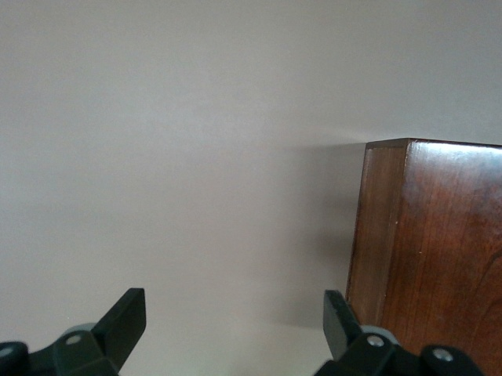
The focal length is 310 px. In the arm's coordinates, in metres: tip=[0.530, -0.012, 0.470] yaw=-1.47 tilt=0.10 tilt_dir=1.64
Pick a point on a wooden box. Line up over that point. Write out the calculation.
Wooden box: pixel (426, 276)
Spot straight below the gripper: (272, 201)
Error right in the image ≈ 0.217 m
Error up in the image ≈ -0.080 m
Image right, in the arm's axes = (cos(yaw), sin(yaw)) = (cos(-1.47), sin(-1.47)) = (0.101, -0.995)
Image up, in the arm's axes = (-sin(yaw), cos(yaw)) = (0.995, 0.101)
Move = error right × image right + error up × image up = 0.217 × (0.101, -0.995) + (-0.080) × (0.995, 0.101) = (-0.058, -0.224) m
Goal = tip + move = (0.530, -0.012) + (-0.058, -0.224) = (0.472, -0.236) m
Length of the move = √((-0.058)² + (-0.224)²) = 0.231 m
Lined up already (within 0.02 m)? 0.231 ≥ 0.02, so no
